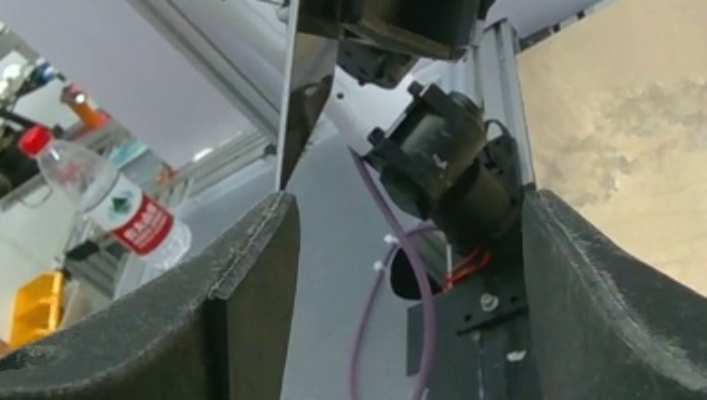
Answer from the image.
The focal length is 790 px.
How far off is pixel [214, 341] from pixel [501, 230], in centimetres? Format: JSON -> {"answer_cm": 56.2}
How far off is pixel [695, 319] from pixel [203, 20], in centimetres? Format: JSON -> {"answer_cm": 85.9}
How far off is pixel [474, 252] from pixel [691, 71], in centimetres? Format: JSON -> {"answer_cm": 23.6}
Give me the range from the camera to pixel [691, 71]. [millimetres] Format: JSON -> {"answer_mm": 627}
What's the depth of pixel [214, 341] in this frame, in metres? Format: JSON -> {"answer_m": 0.087}
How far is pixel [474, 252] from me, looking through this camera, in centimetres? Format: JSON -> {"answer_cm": 64.2}
